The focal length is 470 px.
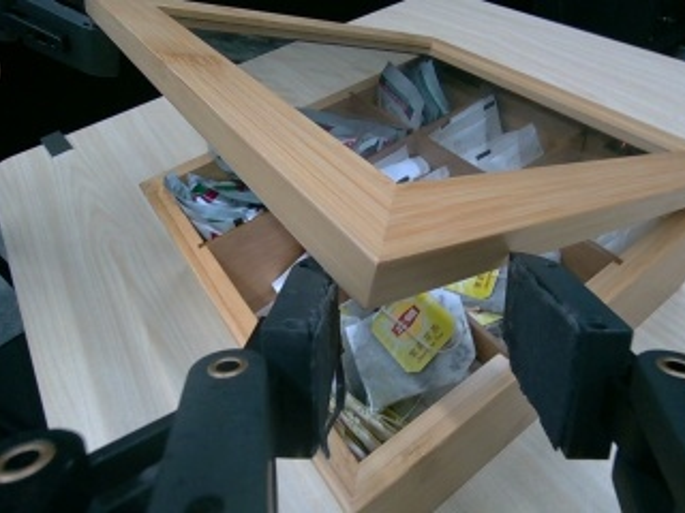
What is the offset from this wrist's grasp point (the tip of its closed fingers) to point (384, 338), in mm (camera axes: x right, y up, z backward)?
(-1, -28, -81)

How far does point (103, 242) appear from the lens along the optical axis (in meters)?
0.376

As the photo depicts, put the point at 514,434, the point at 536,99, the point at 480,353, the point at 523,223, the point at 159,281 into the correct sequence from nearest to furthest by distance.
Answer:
the point at 523,223
the point at 480,353
the point at 514,434
the point at 536,99
the point at 159,281

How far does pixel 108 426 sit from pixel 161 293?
92mm

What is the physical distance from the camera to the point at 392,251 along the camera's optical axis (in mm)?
81

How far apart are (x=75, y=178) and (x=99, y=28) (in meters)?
0.272

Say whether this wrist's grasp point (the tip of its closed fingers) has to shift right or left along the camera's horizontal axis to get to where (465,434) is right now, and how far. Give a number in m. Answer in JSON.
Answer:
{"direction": "right", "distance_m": 0.027}

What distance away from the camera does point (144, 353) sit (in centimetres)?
29.6

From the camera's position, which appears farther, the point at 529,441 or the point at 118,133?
the point at 118,133

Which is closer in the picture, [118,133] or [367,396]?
[367,396]

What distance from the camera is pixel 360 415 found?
0.572ft

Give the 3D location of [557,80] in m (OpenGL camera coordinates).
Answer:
(0.211, 0.174, -0.438)

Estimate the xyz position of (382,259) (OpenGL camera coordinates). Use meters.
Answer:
(0.007, -0.001, -0.078)

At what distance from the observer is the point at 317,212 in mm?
88

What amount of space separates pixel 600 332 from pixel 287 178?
0.205ft

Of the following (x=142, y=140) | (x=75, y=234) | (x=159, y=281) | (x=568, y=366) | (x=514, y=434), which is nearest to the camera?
(x=568, y=366)

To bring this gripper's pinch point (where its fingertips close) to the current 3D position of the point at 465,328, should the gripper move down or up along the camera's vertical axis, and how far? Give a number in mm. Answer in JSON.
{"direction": "down", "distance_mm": 22}

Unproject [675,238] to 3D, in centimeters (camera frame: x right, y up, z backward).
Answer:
(14.8, 0.8, -19.4)

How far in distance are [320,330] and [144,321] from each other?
0.896 feet

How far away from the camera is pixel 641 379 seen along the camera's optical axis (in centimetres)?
6.0

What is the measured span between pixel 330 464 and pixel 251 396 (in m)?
0.107

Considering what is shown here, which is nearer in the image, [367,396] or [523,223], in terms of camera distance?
[523,223]

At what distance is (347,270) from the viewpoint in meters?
0.085

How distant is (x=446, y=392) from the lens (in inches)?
7.09

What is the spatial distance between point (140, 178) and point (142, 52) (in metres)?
0.274

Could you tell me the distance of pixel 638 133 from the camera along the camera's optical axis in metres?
0.234

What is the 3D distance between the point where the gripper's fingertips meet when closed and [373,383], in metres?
0.097
